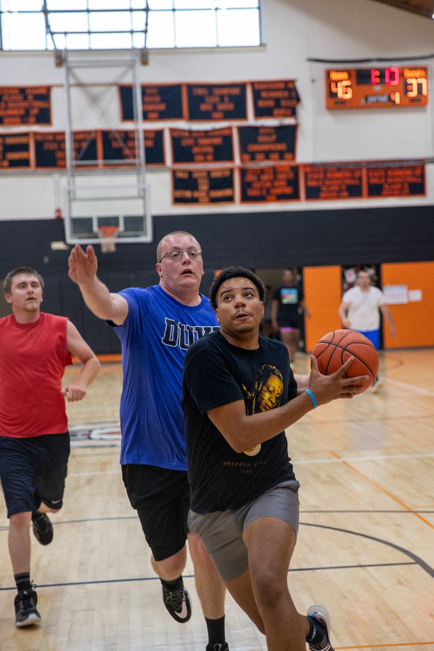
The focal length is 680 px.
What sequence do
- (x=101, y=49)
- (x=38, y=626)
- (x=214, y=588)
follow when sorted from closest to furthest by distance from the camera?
1. (x=214, y=588)
2. (x=38, y=626)
3. (x=101, y=49)

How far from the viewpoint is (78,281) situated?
8.94ft

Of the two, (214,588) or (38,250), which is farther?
(38,250)

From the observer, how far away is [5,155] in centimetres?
1638

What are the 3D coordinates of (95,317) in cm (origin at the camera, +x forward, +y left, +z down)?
(1681, 299, -19)

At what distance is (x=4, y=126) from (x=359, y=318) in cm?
1052

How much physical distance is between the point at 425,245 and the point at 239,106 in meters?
5.88

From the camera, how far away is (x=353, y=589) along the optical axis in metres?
3.60

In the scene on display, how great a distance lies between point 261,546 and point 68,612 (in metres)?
1.70

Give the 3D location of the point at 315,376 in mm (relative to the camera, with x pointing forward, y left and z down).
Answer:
(2266, -328, 172)

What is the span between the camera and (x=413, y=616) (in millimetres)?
3234

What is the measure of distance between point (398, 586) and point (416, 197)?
15.1 metres

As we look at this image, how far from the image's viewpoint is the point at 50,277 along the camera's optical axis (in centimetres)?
1663

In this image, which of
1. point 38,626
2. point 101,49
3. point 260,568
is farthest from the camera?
point 101,49

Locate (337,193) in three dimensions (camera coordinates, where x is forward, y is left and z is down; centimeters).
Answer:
(1713, -303, -333)

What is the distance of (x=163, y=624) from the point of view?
10.9 ft

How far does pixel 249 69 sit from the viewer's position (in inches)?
661

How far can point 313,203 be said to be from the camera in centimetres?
1713

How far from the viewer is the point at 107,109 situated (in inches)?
644

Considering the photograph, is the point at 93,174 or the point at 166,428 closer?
the point at 166,428

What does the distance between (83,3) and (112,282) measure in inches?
255

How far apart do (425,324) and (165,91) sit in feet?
28.9

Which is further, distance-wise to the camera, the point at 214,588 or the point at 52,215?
the point at 52,215
